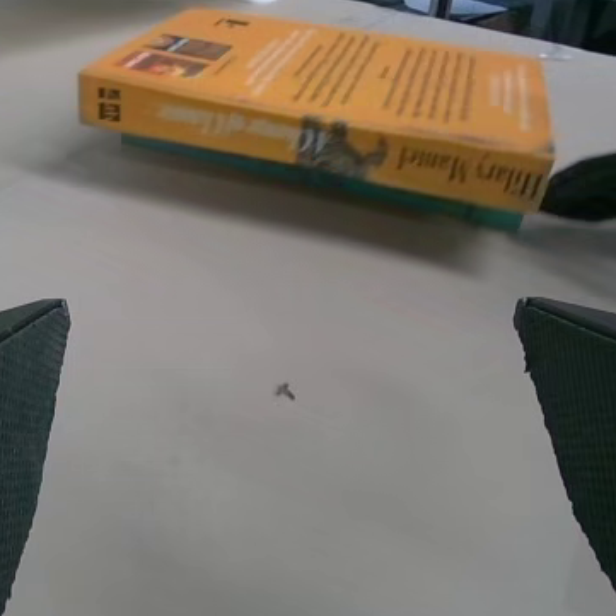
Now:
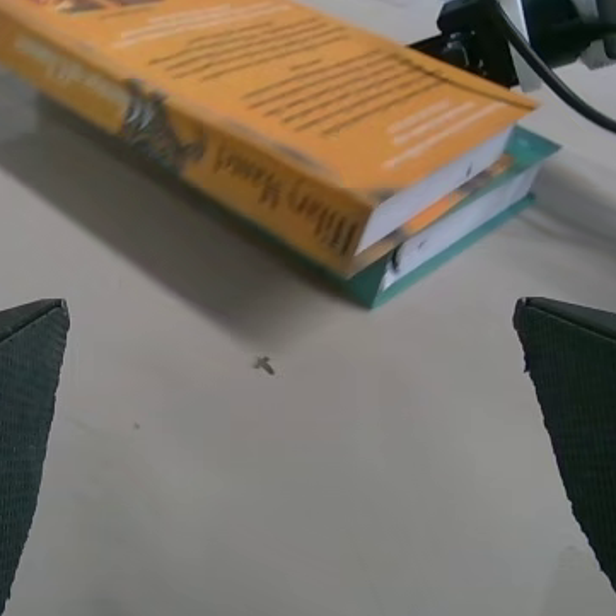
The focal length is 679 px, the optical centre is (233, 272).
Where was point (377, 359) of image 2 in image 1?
[396, 373]
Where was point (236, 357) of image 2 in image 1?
[264, 388]
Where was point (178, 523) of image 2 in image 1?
[233, 549]
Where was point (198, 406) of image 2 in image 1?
[236, 439]
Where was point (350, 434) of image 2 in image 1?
[380, 447]
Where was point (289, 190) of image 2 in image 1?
moved
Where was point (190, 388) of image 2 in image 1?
[226, 423]
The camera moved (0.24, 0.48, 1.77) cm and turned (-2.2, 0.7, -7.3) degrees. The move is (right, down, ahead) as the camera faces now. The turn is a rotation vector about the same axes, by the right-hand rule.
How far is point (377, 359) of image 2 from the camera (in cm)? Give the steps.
In image 1: (396, 373)
Lens distortion: small
Corrected for the turn = (396, 373) rotated by (2.2, -0.7, 7.3) degrees = (374, 365)
Shift in y = 365 - 359 = 6 px, too small to triangulate
Depth by eye ≈ 23.9 cm
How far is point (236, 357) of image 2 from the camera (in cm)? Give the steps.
In image 1: (264, 388)
Lens distortion: small
Corrected for the turn = (264, 388) rotated by (2.2, -0.7, 7.3) degrees = (242, 364)
Shift in y = 364 - 357 = 7 px, too small to triangulate
Depth by eye ≈ 22.7 cm
